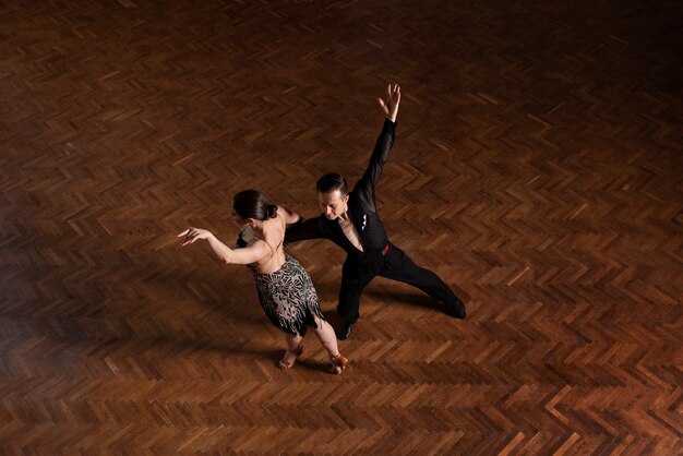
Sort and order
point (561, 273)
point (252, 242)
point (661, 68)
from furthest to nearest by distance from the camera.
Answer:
point (661, 68), point (561, 273), point (252, 242)

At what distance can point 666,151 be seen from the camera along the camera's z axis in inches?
231

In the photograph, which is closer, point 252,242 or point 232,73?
point 252,242

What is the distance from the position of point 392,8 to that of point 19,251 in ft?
13.6

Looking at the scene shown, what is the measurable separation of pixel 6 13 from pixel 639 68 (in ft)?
19.2

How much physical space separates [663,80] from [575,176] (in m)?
1.53

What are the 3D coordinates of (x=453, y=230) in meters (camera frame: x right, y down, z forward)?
(0.74, 0.02, 5.32)

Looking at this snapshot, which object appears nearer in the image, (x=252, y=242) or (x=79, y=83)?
(x=252, y=242)

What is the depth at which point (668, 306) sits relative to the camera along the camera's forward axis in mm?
4762

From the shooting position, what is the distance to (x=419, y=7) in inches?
301

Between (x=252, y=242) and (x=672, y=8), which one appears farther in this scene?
(x=672, y=8)

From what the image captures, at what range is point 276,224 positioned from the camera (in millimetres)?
3947

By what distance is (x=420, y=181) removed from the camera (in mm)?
5707

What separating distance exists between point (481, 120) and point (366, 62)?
126 cm

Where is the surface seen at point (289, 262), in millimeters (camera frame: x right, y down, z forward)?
(-264, 175, 4094)

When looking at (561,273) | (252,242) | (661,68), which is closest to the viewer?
(252,242)

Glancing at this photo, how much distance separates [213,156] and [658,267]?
3.19m

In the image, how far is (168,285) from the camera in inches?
199

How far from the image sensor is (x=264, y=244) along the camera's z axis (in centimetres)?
383

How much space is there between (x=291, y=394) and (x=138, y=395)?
2.79ft

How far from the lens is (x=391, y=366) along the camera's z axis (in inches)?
179

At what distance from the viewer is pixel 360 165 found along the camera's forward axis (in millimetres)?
5902

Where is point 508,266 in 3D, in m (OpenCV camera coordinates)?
(1.05, 0.24, 5.05)
